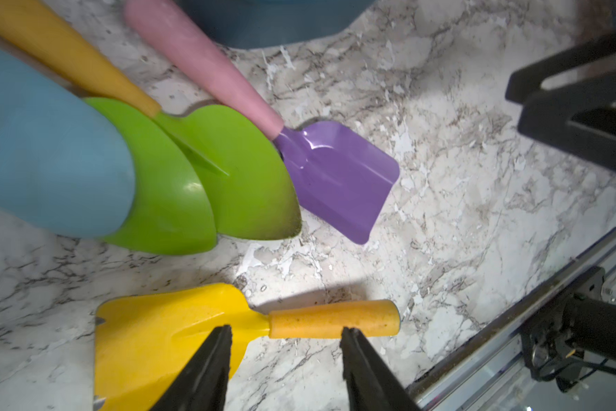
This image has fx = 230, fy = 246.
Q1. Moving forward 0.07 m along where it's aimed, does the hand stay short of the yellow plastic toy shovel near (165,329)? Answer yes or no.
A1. no

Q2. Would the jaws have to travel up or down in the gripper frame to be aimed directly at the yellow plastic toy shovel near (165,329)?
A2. down

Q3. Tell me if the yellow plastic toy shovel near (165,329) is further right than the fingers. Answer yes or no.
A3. no

